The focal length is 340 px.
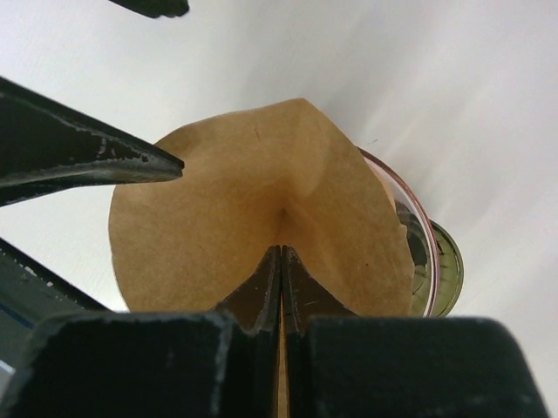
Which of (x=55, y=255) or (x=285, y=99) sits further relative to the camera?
(x=55, y=255)

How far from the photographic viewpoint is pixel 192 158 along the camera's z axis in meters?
0.143

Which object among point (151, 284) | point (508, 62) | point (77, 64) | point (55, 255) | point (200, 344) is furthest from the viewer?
point (55, 255)

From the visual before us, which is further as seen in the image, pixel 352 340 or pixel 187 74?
pixel 187 74

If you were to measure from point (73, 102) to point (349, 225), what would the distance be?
12.95 inches

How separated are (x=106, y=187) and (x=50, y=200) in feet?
0.218

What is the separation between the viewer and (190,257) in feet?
0.484

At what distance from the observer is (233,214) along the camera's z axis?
15.3cm

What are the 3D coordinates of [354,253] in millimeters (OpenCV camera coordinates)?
(29, 17, 139)

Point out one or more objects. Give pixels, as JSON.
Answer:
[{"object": "dripper", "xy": [418, 239]}, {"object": "coffee filter", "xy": [253, 192]}]

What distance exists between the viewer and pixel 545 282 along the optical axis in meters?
0.344

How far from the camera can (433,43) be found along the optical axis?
306 mm

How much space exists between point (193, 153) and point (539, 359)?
0.423 metres

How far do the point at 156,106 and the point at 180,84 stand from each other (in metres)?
0.033

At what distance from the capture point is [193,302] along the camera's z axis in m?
0.144

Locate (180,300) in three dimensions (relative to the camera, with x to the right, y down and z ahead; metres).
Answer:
(-0.043, 0.037, 0.143)

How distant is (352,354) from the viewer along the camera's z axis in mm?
31

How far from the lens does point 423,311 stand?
26.1 centimetres
